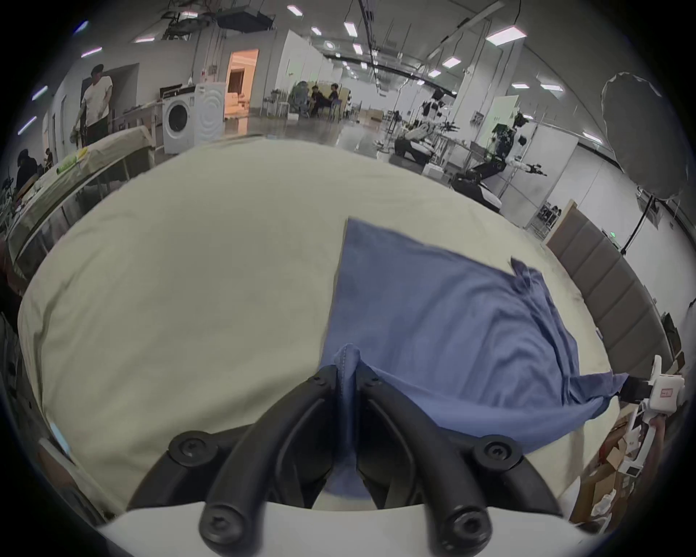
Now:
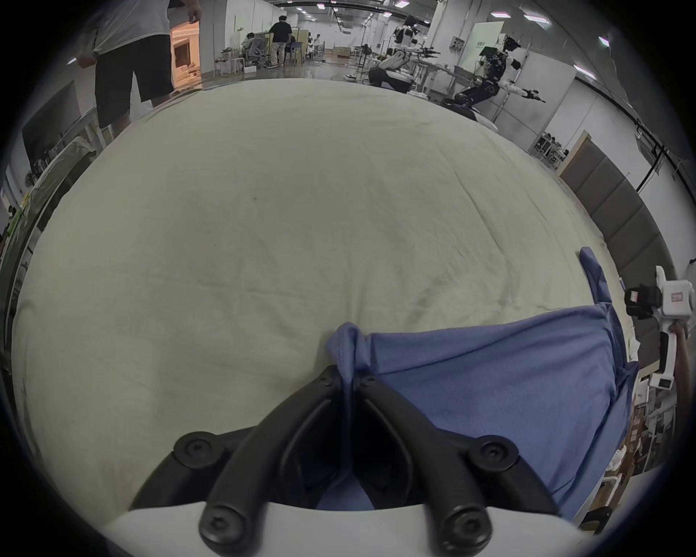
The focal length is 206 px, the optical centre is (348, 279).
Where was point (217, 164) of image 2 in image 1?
[295, 211]
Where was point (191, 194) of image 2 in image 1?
[283, 223]
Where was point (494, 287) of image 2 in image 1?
[427, 292]
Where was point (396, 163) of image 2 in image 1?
[389, 230]
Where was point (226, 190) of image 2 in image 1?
[303, 227]
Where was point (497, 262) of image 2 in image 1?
[434, 283]
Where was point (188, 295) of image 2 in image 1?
[288, 263]
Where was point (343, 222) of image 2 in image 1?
[356, 253]
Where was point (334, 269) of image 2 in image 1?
[350, 268]
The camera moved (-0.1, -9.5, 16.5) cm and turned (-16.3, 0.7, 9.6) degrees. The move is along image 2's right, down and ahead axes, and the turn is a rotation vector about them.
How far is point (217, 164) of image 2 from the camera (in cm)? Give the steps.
Match in image 1: (295, 211)
Lens distortion: too large to triangulate
Depth by eye ≈ 16.2 cm
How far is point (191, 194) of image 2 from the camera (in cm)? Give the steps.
Match in image 1: (283, 223)
Lens distortion: too large to triangulate
Depth by eye ≈ 13.8 cm
